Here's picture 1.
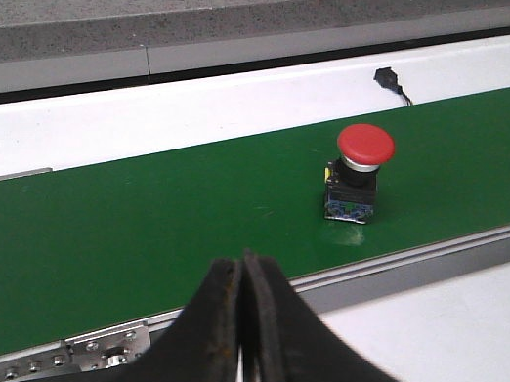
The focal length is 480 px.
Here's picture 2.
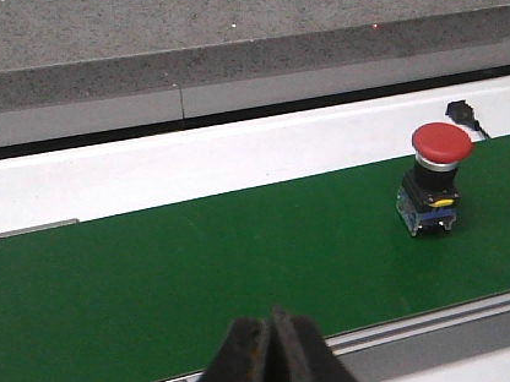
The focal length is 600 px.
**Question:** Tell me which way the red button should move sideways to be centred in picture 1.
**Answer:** Left

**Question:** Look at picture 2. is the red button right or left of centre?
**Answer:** Right

